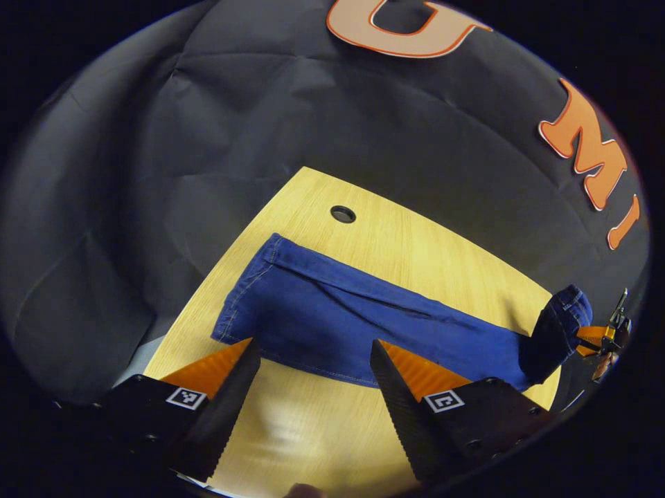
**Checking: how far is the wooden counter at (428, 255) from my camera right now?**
Around 44.7 cm

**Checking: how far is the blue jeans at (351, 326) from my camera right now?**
Around 28.2 cm

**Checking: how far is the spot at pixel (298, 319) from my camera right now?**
Around 26.4 cm

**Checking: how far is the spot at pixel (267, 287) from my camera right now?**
Around 27.9 cm

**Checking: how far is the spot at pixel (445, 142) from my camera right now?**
Around 34.0 cm

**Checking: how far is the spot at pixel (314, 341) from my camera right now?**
Around 25.2 cm

